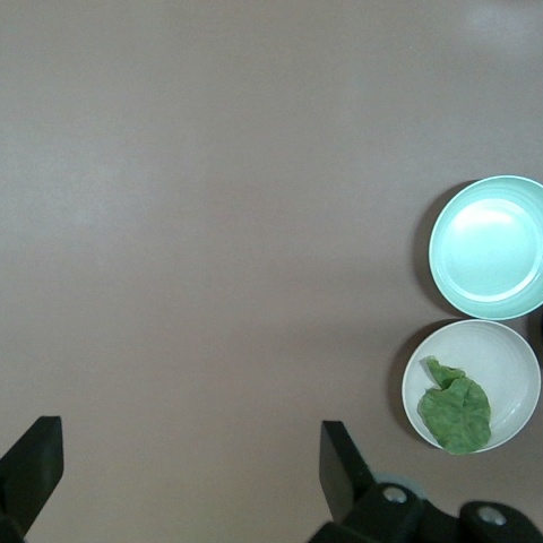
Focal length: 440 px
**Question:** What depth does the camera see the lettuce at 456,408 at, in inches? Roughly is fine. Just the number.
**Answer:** 25

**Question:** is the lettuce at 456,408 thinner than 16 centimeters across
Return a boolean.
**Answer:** true

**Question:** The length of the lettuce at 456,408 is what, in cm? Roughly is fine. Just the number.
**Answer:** 15

